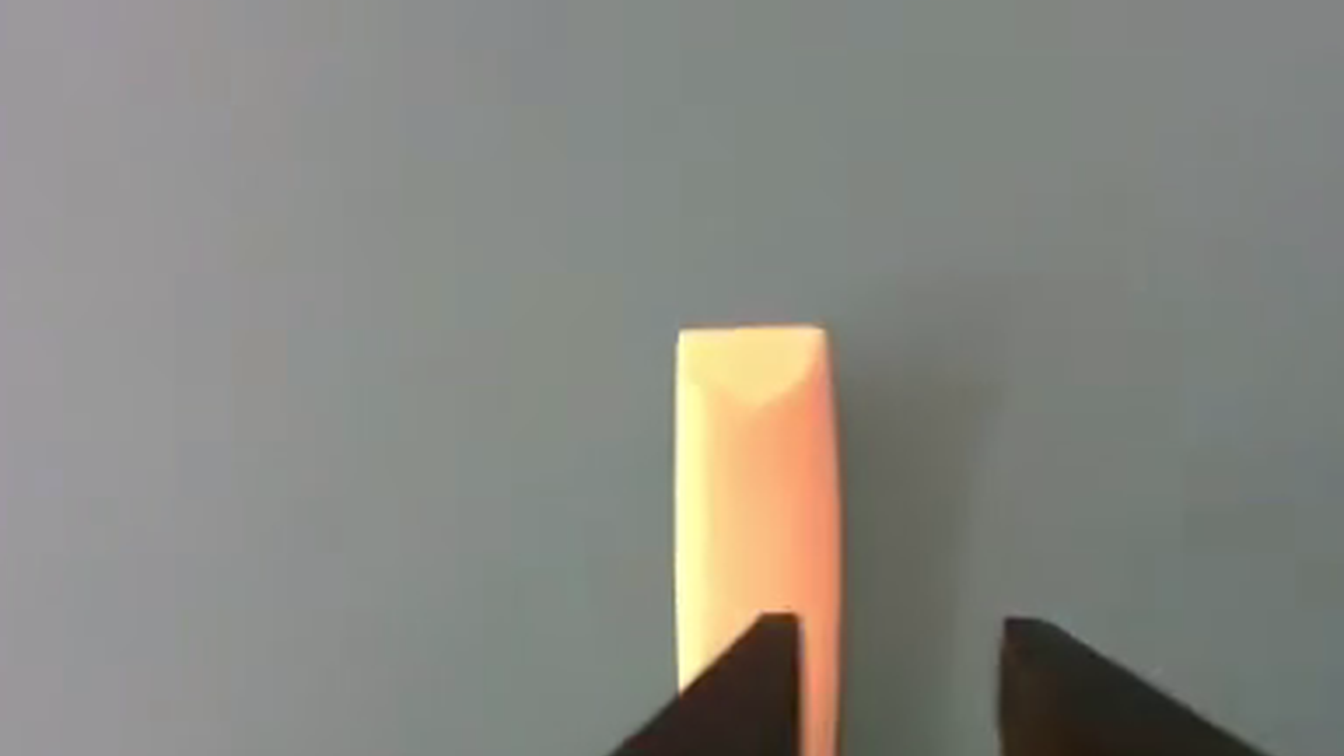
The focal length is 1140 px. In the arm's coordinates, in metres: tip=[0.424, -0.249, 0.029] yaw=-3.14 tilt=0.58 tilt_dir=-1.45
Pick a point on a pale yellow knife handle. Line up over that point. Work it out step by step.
Pale yellow knife handle: pixel (754, 491)
Spot straight below the gripper: (904, 677)
Gap right in the picture ≈ -0.017 m
Gap up in the picture ≈ 0.020 m
Picture right, in the arm's axes = (cos(yaw), sin(yaw)) = (cos(-3.14), sin(-3.14)) = (-1.000, -0.002)
Picture up, in the arm's axes = (-sin(yaw), cos(yaw)) = (0.002, -1.000)
Move = gap right * picture right + gap up * picture up = -0.017 * (-1.000, -0.002) + 0.020 * (0.002, -1.000) = (0.017, -0.020) m
Goal = tip + move = (0.424, -0.249) + (0.017, -0.020) = (0.441, -0.269) m
Distance to move = sqrt(0.017^2 + (-0.020)^2) = 0.026 m
Lined up to begin with (within 0.02 m)? 0.026 >= 0.02, so no
